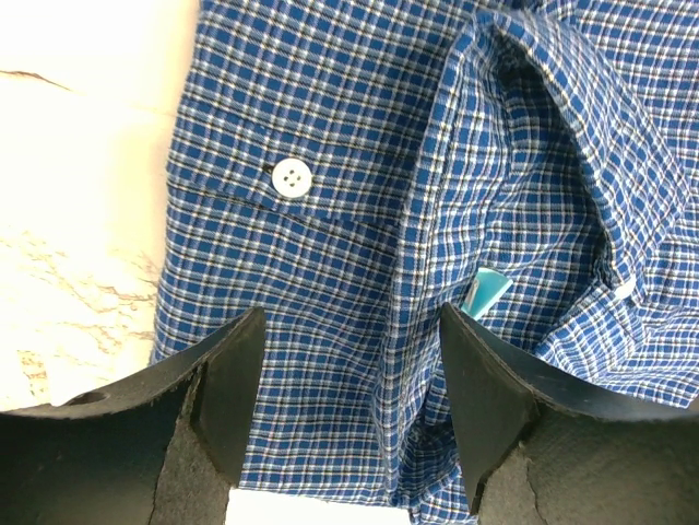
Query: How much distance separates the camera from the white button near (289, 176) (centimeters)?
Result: 13.8
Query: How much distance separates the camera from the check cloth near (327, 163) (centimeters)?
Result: 13.9
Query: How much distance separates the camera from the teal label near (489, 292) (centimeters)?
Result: 15.2
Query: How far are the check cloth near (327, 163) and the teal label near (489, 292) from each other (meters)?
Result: 0.072
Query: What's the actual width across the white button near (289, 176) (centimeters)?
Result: 1.3
